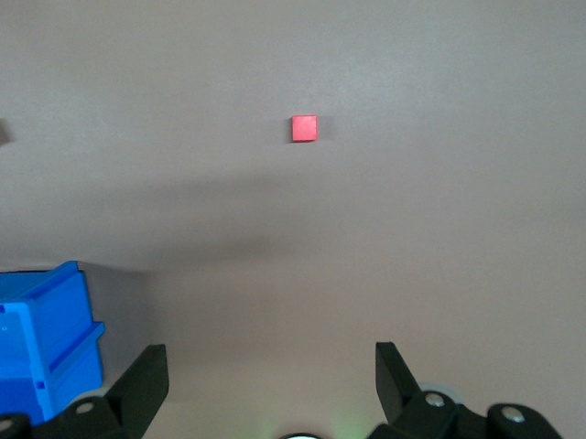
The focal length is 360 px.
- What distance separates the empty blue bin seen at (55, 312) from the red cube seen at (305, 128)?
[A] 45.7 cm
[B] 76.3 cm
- A
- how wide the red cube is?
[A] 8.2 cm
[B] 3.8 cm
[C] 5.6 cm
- B
